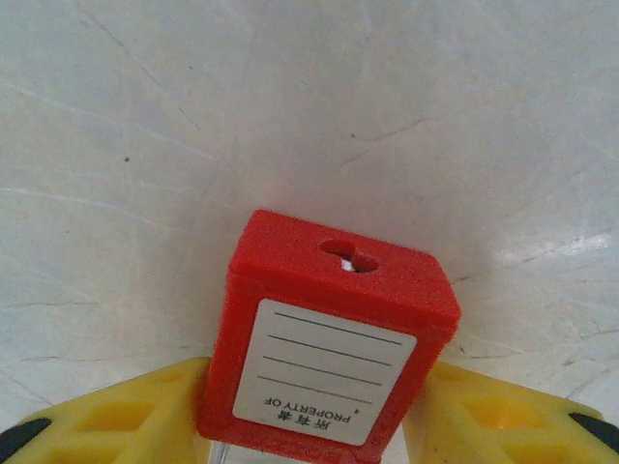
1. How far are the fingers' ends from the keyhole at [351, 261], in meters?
0.037 meters
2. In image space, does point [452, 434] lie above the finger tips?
no
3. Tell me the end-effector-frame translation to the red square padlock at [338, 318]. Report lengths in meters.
right 0.005 meters, then up 0.033 meters, then back 0.019 meters
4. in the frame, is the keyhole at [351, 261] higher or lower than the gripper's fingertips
higher
